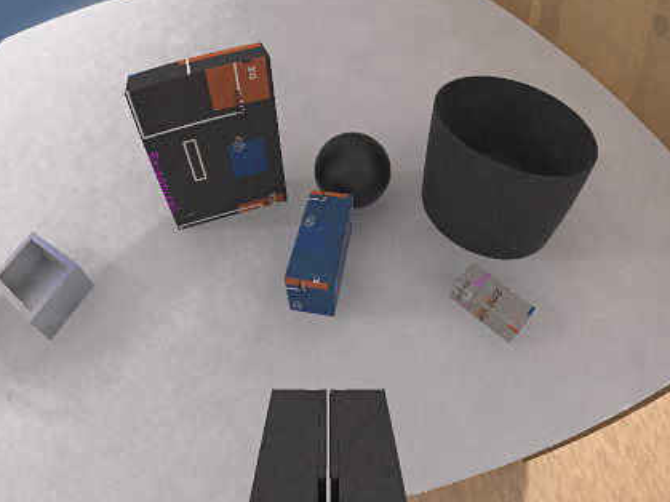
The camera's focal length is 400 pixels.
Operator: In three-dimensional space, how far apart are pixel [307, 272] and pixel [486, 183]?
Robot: about 0.12 m
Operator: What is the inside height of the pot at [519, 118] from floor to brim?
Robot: about 0.07 m
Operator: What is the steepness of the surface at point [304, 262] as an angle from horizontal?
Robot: about 0 degrees
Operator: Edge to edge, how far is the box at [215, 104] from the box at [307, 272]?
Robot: about 0.03 m
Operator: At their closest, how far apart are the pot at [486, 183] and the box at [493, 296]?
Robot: about 0.02 m
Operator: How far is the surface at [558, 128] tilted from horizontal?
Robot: about 89 degrees
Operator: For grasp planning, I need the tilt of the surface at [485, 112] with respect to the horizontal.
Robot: about 88 degrees
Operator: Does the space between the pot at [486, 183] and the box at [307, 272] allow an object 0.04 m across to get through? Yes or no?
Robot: yes
